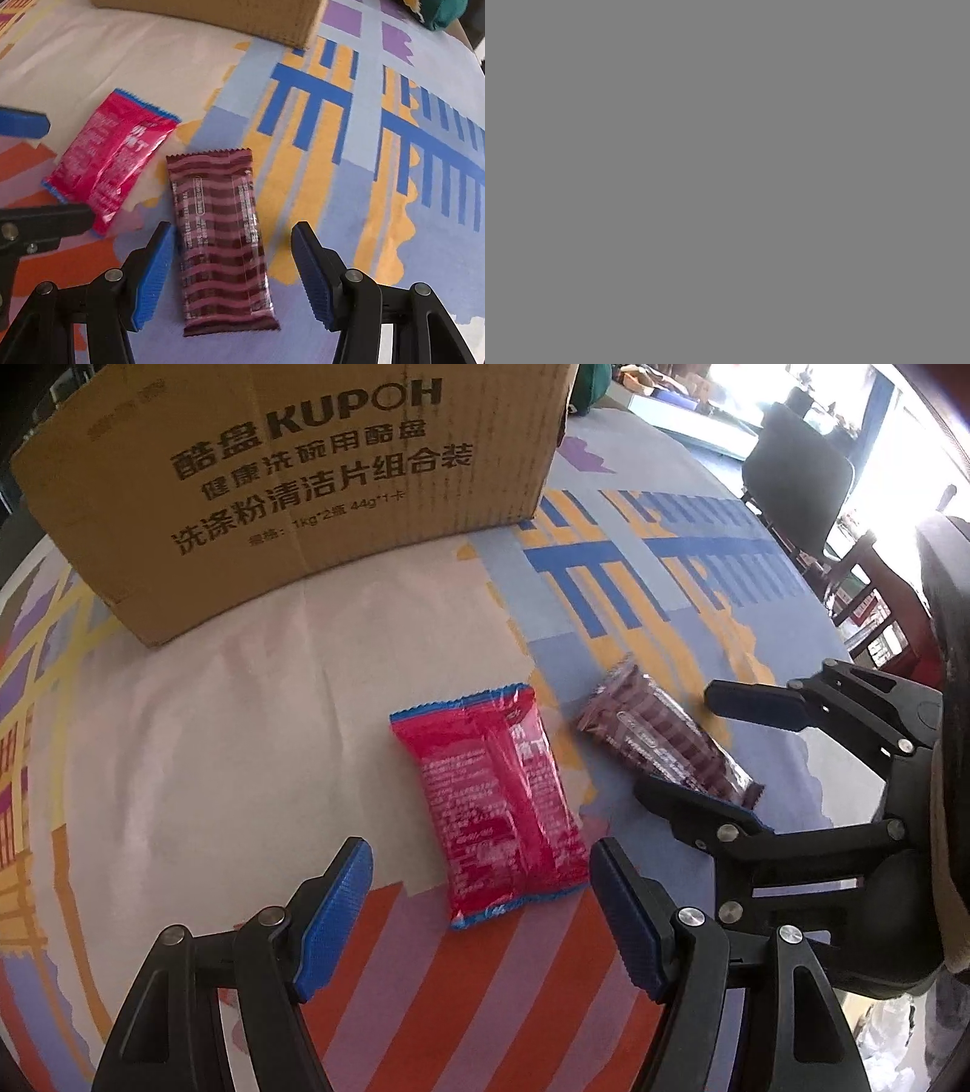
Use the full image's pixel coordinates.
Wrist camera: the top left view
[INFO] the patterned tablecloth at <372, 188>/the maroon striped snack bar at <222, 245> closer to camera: The maroon striped snack bar
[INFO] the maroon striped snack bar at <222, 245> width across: 4 centimetres
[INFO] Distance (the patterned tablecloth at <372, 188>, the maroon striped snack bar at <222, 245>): 10 centimetres
